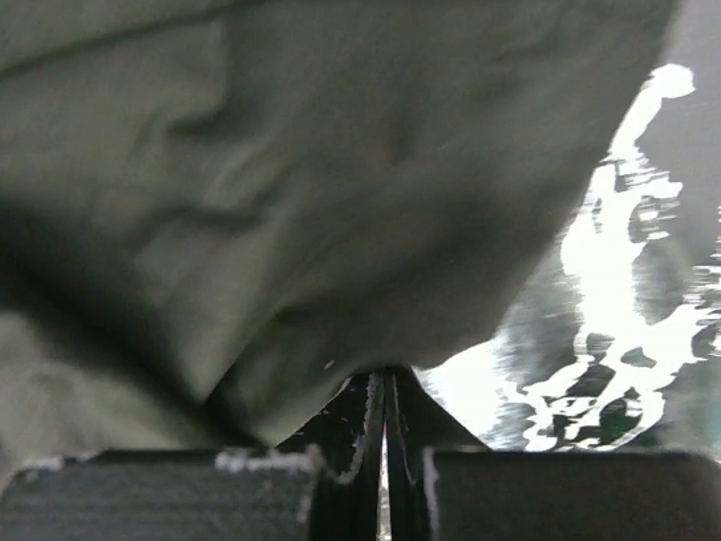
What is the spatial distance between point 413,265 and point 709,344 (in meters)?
0.104

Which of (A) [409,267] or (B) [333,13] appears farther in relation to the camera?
(A) [409,267]

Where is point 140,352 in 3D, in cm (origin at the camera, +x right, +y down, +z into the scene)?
(-5.2, 2.0, 12.5)

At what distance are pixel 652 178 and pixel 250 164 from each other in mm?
93

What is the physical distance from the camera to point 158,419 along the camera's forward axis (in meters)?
0.124

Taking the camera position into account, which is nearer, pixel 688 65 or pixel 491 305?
pixel 688 65

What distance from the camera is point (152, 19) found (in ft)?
0.308

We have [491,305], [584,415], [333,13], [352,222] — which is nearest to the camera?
[333,13]

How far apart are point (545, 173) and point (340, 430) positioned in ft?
0.240

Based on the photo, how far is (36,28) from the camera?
0.310ft

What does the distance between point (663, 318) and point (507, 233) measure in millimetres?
63

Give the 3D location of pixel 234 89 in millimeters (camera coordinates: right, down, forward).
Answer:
(-23, -34, 100)

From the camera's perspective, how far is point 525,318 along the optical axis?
145 millimetres

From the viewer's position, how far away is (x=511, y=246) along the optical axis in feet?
0.423

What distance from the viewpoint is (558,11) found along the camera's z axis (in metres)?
0.096

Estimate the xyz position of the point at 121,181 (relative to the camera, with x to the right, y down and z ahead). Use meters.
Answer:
(-0.049, -0.018, 0.111)

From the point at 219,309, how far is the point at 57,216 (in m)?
0.039

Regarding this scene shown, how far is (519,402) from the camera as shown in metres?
0.168

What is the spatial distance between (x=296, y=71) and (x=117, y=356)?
75 millimetres

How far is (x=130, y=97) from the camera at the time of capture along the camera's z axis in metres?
0.101

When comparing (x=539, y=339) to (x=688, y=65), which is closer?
(x=688, y=65)

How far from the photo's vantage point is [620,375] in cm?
16.3

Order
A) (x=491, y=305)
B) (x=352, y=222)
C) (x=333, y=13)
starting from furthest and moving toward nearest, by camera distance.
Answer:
(x=491, y=305)
(x=352, y=222)
(x=333, y=13)
